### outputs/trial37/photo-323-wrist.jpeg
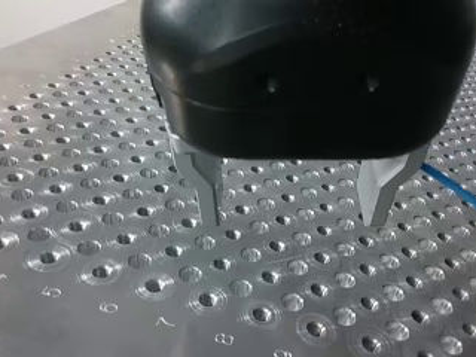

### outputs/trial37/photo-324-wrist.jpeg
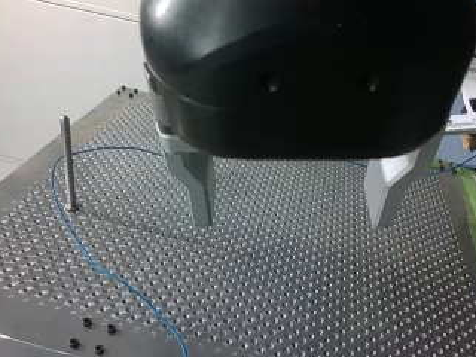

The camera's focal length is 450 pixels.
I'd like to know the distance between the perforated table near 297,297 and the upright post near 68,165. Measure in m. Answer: 0.381
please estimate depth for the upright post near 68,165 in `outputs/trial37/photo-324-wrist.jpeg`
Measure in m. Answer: 0.672
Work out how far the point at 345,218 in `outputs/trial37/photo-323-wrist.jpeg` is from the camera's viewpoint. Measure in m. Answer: 0.222
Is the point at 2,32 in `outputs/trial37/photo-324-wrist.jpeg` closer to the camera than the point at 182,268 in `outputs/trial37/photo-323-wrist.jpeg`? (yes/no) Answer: no
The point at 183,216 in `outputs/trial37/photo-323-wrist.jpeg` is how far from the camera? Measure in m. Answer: 0.204
